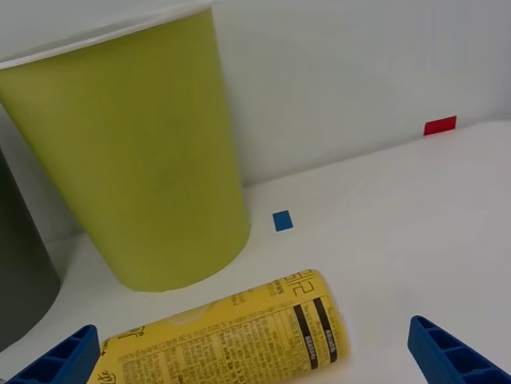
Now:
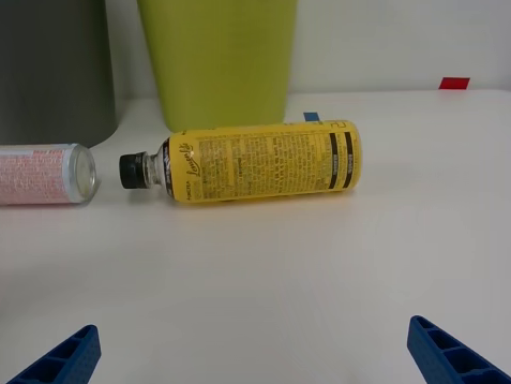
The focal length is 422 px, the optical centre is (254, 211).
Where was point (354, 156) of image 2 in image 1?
[332, 330]
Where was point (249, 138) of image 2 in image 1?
[187, 343]
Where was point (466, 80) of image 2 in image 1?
[452, 120]
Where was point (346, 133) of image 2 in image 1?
[316, 301]
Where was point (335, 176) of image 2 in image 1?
[315, 360]
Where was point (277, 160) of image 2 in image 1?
[232, 364]
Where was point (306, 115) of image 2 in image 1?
[276, 218]
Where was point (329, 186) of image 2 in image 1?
[310, 369]
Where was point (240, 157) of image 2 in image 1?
[180, 374]
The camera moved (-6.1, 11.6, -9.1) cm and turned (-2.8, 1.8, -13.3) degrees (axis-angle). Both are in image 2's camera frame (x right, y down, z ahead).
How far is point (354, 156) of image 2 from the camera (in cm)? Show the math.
Match in image 1: (332, 330)
Lens distortion: small
Without the rotation = (332, 330) rotated by (2.8, -1.8, 13.3) degrees = (291, 321)
Disparity in y = 321 − 156 = 165 px
Pixels from centre = 321 − 211 = 110 px
Depth = (focal length × move down − pixels from centre × move ahead) ÷ disparity = (422 × 11.6 − 110 × (-9.1)) ÷ 165 = (4895.2 − (-1001)) ÷ 165 = 5896.2 ÷ 165 = 35.7 cm
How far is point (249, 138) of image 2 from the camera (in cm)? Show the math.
Match in image 1: (187, 343)
Lens distortion: small
Without the rotation = (187, 343) rotated by (2.8, -1.8, 13.3) degrees = (148, 301)
Disparity in y = 301 − 138 = 163 px
Pixels from centre = 301 − 211 = 90 px
Depth = (focal length × move down − pixels from centre × move ahead) ÷ disparity = (422 × 11.6 − 90 × (-9.1)) ÷ 163 = (4895.2 − (-819)) ÷ 163 = 5714.2 ÷ 163 = 35.1 cm
